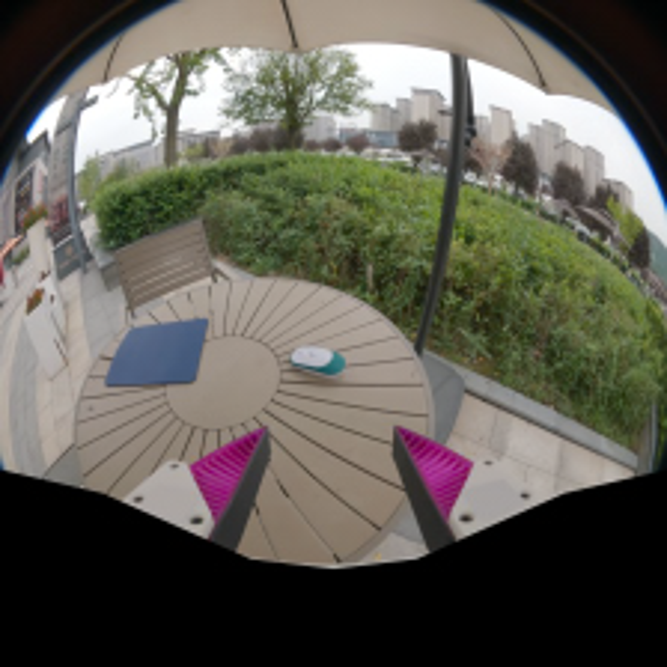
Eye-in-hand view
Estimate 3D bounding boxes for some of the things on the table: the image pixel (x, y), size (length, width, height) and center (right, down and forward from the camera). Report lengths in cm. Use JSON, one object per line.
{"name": "white and teal mouse", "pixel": [311, 358], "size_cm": [10.0, 4.8, 3.0], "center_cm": [-3.0, 5.4, 48.3]}

